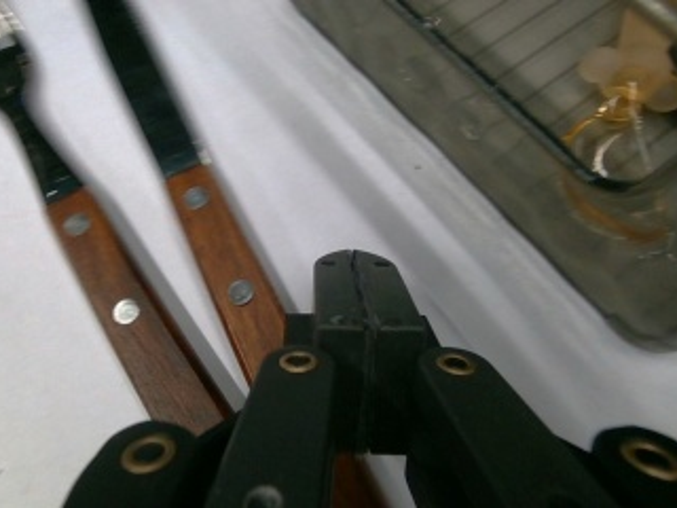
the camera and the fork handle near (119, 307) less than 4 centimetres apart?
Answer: No.
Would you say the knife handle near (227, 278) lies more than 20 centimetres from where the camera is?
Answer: No.
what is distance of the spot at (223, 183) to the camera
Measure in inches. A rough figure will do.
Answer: The spot at (223, 183) sits about 5 inches away.
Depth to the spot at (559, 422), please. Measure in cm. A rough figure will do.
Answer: 11 centimetres or so.
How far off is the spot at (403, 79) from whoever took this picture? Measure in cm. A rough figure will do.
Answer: Roughly 12 centimetres.
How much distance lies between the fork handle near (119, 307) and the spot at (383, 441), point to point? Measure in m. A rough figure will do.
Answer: That's roughly 0.07 metres.
